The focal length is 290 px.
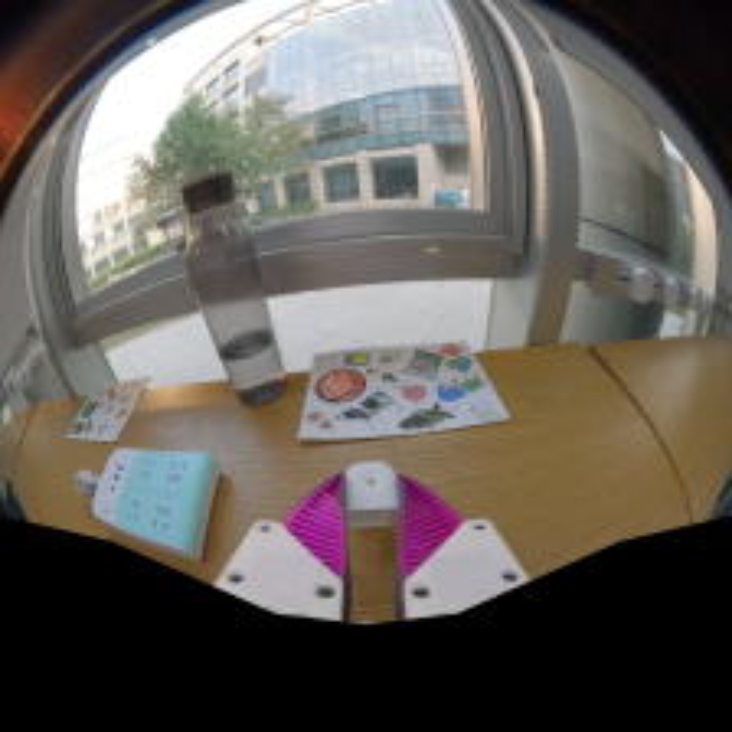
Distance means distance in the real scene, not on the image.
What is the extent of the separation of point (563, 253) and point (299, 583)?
416mm

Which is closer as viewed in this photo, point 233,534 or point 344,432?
point 233,534

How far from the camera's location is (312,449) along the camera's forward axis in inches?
10.22

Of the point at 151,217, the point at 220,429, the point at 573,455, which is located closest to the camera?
the point at 573,455

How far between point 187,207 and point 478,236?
1.120ft

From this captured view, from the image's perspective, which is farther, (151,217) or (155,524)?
(151,217)

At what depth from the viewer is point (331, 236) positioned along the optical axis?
0.345 meters

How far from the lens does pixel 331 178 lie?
0.334m

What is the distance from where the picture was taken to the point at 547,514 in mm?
172

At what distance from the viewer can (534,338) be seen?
1.192ft

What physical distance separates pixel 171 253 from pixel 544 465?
21.99 inches

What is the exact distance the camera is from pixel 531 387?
29.7cm

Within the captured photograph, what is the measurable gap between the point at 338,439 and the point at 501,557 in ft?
0.686

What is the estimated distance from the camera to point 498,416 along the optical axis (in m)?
0.266

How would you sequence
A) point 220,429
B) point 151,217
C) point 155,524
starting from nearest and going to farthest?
point 155,524
point 220,429
point 151,217

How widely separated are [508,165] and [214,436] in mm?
502

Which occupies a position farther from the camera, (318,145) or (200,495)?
(318,145)

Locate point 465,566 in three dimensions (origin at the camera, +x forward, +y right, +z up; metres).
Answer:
(0.069, 0.031, -0.064)

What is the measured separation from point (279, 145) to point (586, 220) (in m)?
0.742

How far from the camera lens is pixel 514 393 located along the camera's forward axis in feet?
0.958

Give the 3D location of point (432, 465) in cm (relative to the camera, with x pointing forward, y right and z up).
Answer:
(23.3, 5.8, -8.7)

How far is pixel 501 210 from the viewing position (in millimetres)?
321

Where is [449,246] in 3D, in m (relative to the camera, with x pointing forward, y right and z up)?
(0.331, 0.105, 0.150)
